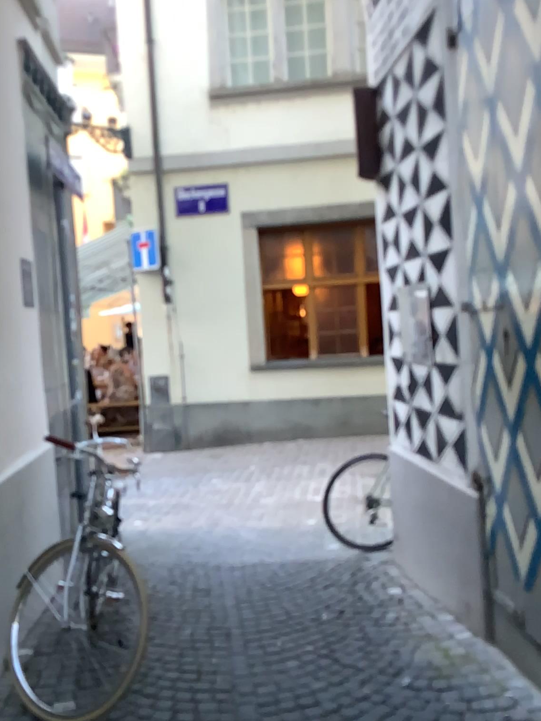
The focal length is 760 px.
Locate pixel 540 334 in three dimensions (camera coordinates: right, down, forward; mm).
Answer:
(909, -89, 2583)

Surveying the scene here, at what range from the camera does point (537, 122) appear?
2476mm

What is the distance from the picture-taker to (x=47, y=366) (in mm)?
4871

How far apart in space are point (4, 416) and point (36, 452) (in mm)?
724

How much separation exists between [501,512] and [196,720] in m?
1.41

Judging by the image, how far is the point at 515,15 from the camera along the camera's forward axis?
257cm

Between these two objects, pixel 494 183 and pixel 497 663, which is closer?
pixel 494 183

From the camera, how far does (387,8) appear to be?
4.16 metres

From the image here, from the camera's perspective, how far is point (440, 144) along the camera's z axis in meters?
3.43

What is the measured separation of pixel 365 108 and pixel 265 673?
10.7 feet

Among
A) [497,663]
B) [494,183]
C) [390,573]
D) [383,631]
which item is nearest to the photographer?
[494,183]

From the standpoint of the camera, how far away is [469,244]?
3199 mm

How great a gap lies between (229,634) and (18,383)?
172 cm

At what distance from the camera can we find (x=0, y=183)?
12.7ft

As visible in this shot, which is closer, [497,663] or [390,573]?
[497,663]

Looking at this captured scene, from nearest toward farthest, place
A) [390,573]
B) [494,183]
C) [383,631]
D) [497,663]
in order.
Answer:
[494,183] → [497,663] → [383,631] → [390,573]

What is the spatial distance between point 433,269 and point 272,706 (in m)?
2.08

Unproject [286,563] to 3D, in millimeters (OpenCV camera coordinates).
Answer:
(102, 1286, 4803)

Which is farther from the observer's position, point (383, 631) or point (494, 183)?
point (383, 631)

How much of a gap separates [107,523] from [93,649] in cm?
51

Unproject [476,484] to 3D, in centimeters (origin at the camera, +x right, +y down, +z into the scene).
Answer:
(89, 54, 330)

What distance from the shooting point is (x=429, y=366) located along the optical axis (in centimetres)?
388

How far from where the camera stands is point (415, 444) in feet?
13.8
